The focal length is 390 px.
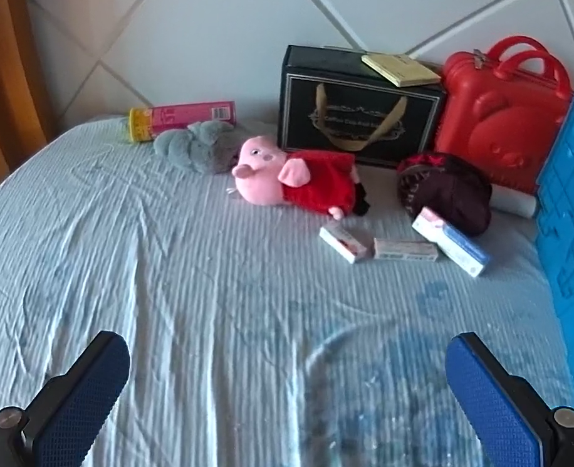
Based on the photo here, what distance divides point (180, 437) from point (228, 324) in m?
0.163

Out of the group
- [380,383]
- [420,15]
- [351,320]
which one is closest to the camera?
[380,383]

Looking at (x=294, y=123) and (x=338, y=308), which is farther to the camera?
(x=294, y=123)

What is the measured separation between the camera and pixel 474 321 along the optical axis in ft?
1.683

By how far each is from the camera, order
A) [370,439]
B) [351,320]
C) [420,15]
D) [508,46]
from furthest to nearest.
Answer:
[420,15] → [508,46] → [351,320] → [370,439]

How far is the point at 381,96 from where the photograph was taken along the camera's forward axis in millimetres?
612

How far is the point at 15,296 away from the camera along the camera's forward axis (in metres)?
0.483

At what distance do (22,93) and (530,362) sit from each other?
1.083m

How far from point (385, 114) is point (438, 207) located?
18.5 centimetres

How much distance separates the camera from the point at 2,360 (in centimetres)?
41.4

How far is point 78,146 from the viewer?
725 millimetres

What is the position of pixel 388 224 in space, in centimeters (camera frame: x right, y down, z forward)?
(16.9, -1.5, 63.2)

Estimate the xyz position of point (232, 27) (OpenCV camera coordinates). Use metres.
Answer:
(-0.107, -0.398, 0.669)

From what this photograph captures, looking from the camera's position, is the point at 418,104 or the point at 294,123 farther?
the point at 294,123

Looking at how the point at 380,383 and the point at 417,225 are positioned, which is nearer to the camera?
the point at 380,383

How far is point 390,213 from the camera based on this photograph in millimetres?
648

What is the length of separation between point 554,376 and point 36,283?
795 millimetres

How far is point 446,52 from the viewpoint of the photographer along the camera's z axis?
662 millimetres

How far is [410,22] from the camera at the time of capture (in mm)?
628

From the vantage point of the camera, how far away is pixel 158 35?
68.6 cm

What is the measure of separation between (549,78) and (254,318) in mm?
683

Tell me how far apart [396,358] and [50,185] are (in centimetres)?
66.9

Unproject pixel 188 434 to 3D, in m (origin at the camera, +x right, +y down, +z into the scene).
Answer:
(-0.112, 0.231, 0.392)
